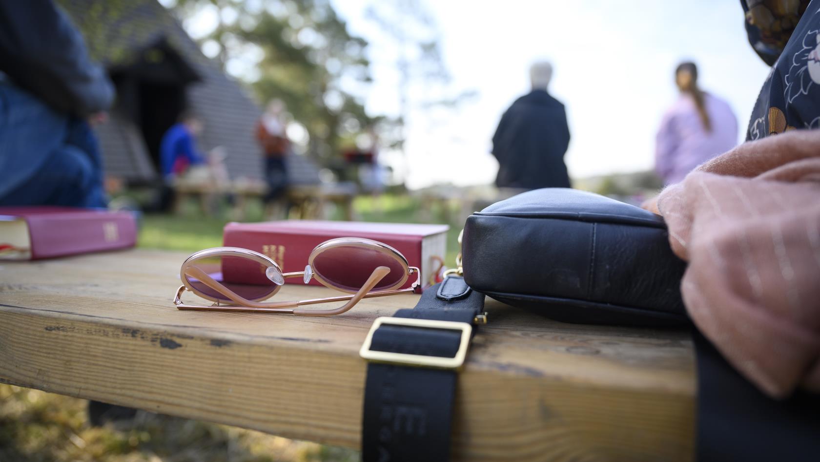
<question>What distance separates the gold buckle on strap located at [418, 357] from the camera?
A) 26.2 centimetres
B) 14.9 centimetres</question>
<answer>A</answer>
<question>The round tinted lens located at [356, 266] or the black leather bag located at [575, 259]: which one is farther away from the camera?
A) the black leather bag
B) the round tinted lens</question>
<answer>B</answer>
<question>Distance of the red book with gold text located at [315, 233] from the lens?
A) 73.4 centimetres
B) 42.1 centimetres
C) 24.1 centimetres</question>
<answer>B</answer>
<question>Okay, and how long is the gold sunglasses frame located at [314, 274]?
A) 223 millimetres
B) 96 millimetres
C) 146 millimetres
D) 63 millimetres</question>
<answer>C</answer>
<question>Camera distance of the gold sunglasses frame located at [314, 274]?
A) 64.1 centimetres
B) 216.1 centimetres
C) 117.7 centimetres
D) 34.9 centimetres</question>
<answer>D</answer>
